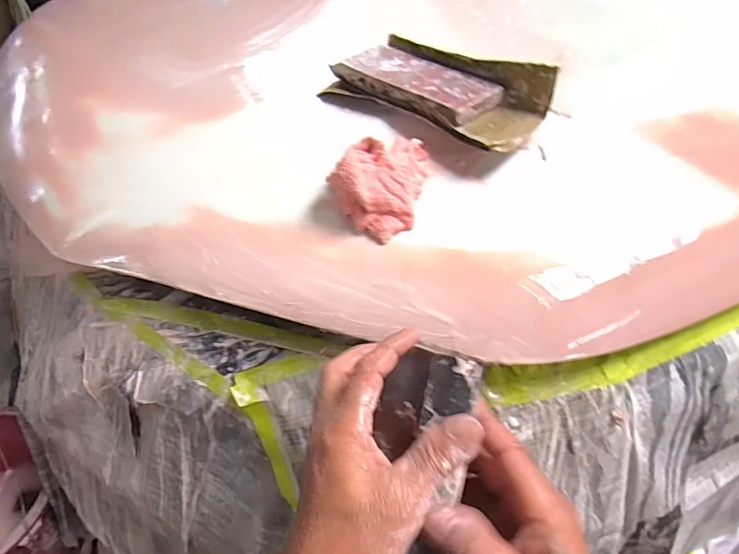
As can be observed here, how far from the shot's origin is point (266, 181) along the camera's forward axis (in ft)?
1.463

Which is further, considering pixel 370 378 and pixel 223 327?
pixel 223 327

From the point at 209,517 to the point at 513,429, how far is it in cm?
31.8

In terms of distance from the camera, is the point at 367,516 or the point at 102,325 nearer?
the point at 367,516

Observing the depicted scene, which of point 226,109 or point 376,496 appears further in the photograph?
point 226,109

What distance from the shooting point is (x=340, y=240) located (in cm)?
39.9

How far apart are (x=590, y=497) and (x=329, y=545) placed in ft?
0.947

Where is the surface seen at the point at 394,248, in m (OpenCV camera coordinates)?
(0.021, -0.024, 0.385)

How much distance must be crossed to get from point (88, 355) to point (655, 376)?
55.9 centimetres

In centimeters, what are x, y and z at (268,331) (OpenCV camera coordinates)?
(-9.5, 5.1, 41.8)

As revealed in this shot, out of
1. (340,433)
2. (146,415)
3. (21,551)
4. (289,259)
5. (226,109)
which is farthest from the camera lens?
(21,551)

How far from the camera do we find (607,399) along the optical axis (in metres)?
0.375

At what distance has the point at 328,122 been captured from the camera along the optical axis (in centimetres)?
48.7

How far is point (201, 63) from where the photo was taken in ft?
1.891

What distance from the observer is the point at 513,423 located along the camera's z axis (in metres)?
0.366

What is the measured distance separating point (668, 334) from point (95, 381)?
1.859ft

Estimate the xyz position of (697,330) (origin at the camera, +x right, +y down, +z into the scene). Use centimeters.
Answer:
(28.9, 4.7, 39.3)

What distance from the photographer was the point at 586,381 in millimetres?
372

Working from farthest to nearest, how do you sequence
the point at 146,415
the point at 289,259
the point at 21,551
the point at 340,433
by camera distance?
the point at 21,551
the point at 146,415
the point at 289,259
the point at 340,433

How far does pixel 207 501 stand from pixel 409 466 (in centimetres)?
30.8

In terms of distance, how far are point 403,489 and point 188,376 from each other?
279 millimetres

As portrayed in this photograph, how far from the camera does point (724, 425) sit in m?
0.425

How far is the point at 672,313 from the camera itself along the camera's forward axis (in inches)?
15.00
